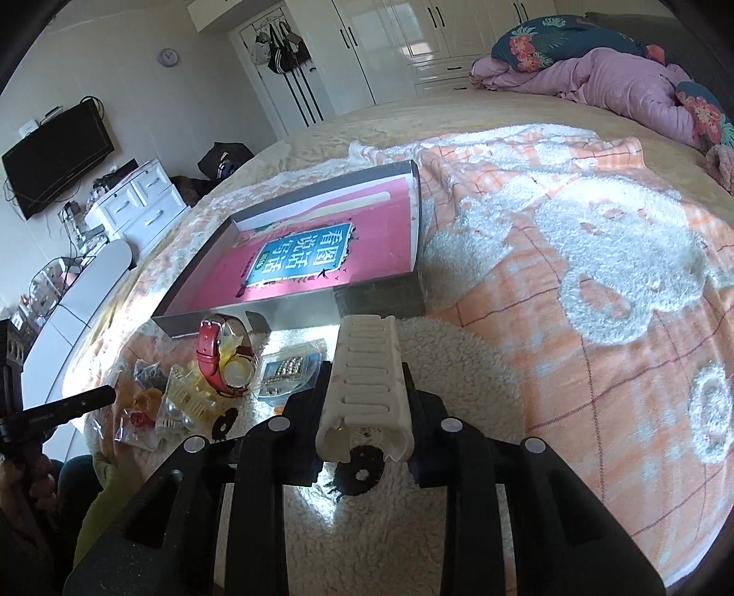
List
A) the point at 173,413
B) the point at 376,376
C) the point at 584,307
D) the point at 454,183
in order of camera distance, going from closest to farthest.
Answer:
the point at 376,376 → the point at 584,307 → the point at 173,413 → the point at 454,183

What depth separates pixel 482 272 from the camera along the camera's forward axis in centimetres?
19.6

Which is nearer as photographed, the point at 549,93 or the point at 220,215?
the point at 220,215

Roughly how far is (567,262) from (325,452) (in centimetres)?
20.3

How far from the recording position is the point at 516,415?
116 mm

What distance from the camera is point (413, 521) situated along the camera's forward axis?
0.328 feet

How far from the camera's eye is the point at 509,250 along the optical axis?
19.8 centimetres

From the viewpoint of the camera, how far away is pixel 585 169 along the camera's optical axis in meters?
0.253

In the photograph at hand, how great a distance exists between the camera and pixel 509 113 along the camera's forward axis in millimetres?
582

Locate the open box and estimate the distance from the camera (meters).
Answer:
[294, 317], 0.215 meters

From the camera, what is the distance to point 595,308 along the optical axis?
133 millimetres

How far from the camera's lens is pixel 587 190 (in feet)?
0.709

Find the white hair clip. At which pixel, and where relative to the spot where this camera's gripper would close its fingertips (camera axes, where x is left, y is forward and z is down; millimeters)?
(364, 387), offset (1, -44, -10)

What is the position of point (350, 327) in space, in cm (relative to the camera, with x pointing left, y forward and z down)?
(0.6, 12.1, 1.1)

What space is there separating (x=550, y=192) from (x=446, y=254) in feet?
0.522

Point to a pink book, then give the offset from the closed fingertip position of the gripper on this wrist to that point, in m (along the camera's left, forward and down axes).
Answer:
[316, 256], offset (0.051, 0.163, -0.083)

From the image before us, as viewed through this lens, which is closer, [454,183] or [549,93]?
[454,183]

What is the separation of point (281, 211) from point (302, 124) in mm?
3303

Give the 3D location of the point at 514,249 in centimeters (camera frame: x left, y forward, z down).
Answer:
(-11.8, 19.7, -4.1)

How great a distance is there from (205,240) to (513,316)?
1.753 feet

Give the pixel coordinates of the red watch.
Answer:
(220,362)
